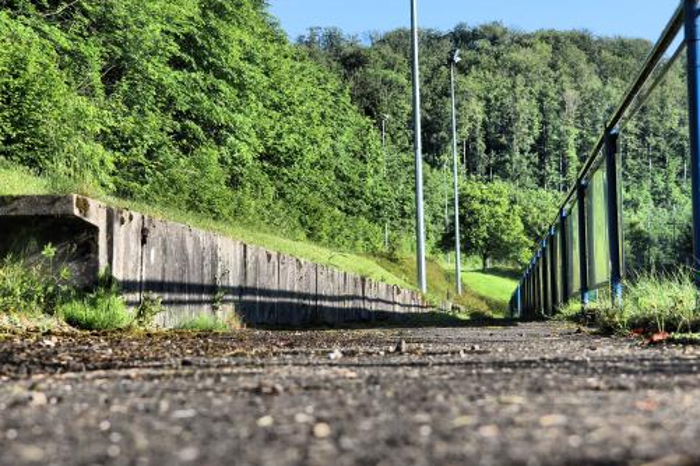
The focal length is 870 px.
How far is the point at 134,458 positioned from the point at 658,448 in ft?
2.91

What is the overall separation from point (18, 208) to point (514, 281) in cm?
6582

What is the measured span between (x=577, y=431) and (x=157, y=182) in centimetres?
1900

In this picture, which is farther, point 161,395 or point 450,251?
point 450,251

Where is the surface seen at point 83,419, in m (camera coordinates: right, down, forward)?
(-0.59, 0.41, 1.89)

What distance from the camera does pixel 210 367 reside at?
10.6 feet

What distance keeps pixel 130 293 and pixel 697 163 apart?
14.4 ft

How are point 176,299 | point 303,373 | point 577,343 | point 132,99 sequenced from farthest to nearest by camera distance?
point 132,99, point 176,299, point 577,343, point 303,373

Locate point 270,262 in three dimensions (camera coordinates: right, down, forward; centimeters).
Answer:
(-107, 40, 1166)

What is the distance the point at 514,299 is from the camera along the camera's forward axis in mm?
31647

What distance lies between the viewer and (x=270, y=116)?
1203 inches

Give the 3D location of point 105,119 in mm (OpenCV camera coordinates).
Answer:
(-4755, -2214, 16858)

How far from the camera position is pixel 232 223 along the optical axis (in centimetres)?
1772

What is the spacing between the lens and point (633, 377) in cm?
258

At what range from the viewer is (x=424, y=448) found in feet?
4.97

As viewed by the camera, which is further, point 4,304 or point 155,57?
point 155,57

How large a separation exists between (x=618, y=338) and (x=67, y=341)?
3358mm

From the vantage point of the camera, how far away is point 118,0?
18490 millimetres

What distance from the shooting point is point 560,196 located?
1348 centimetres

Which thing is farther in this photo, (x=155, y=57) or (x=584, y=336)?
(x=155, y=57)

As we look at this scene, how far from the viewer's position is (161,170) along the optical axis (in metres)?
20.7

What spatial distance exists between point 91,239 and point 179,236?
1.75 m

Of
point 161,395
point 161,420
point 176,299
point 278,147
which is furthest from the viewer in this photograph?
point 278,147
